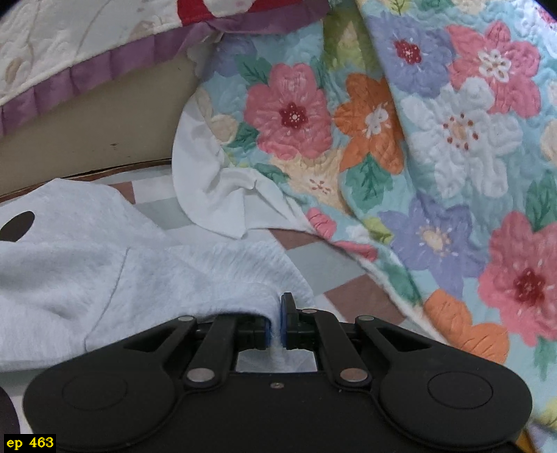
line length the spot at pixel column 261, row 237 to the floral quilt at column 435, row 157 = 0.24m
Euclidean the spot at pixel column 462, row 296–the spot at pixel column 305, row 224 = 0.19m
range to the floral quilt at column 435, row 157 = 0.27m
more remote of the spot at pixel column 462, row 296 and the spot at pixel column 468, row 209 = The spot at pixel column 468, row 209
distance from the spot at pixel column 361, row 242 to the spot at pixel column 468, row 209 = 0.15m
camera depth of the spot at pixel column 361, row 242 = 0.27m
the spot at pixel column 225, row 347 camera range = 0.07m
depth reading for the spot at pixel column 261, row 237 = 0.28m
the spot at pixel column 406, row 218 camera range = 0.30m
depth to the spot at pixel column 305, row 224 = 0.30m
